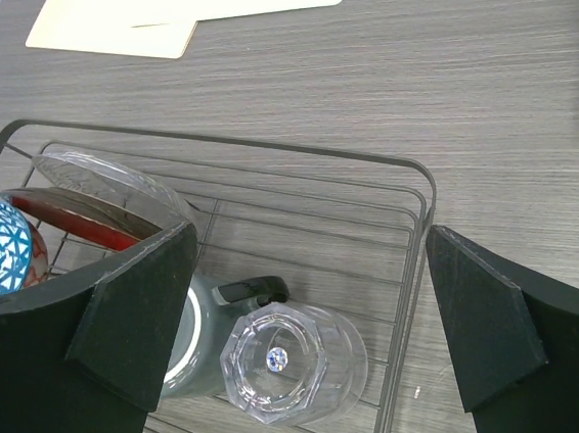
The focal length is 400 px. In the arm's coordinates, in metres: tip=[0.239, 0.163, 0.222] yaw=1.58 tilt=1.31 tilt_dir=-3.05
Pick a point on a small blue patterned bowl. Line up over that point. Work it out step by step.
Small blue patterned bowl: pixel (9, 233)
Where the gripper would land: (389, 307)
Gap right in the image ≈ -0.268 m
Gap up in the image ≈ 0.046 m
Image right, in the arm's axes = (cos(yaw), sin(yaw)) = (cos(1.58), sin(1.58)) = (-0.009, 1.000)
Image up, in the arm's axes = (-sin(yaw), cos(yaw)) = (-1.000, -0.009)
Move = gap right × image right + gap up × image up = -0.268 × (-0.009, 1.000) + 0.046 × (-1.000, -0.009) = (-0.044, -0.268) m
New position = tip + move = (0.239, 0.163) + (-0.044, -0.268) = (0.195, -0.105) m
Distance to move = √((-0.044)² + (-0.268)²) = 0.272 m
Lined up before the move (within 0.02 m)? 0.272 ≥ 0.02, so no
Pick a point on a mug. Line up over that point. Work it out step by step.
Mug: pixel (216, 302)
Where the gripper would land: (389, 307)
Gap right in the image ≈ -0.096 m
Gap up in the image ≈ -0.008 m
Image right, in the arm's axes = (cos(yaw), sin(yaw)) = (cos(1.58), sin(1.58)) = (-0.009, 1.000)
Image up, in the arm's axes = (-sin(yaw), cos(yaw)) = (-1.000, -0.009)
Move = gap right × image right + gap up × image up = -0.096 × (-0.009, 1.000) + (-0.008) × (-1.000, -0.009) = (0.009, -0.096) m
New position = tip + move = (0.239, 0.163) + (0.009, -0.096) = (0.248, 0.067) m
Distance to move = √(0.009² + (-0.096)²) = 0.096 m
Lined up before the move (within 0.02 m)? 0.096 ≥ 0.02, so no
